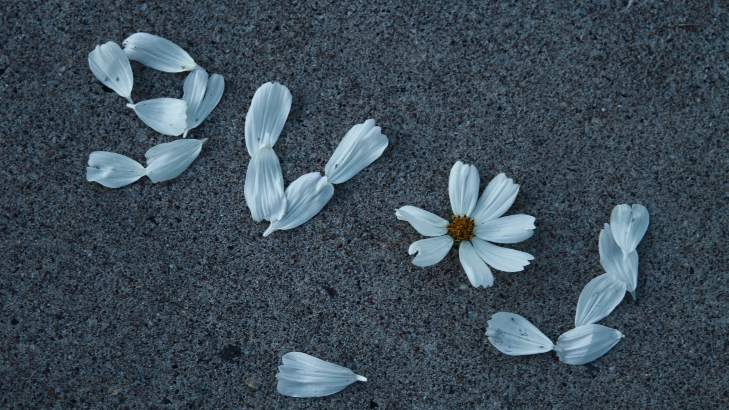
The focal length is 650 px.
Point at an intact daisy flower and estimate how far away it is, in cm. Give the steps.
Position in the image: (472, 227)
Opposite edges: (398, 218), (532, 232)
Size in the image = √((532 - 398)² + (232 - 218)²) = 135 px
Real size ≈ 6.6 cm
Depth = focal length · real size / size in the image = 650 · 6.6 / 135 = 31.8 cm
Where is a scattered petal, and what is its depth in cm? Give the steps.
Position in the image: (312, 376)
Opposite edges: (276, 374), (366, 379)
Size in the image = √((366 - 276)² + (379 - 374)²) = 90 px
Real size ≈ 4.4 cm
Depth = focal length · real size / size in the image = 650 · 4.4 / 90 = 31.8 cm
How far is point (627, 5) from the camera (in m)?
0.33
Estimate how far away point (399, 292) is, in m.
0.32
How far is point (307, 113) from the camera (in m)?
0.33
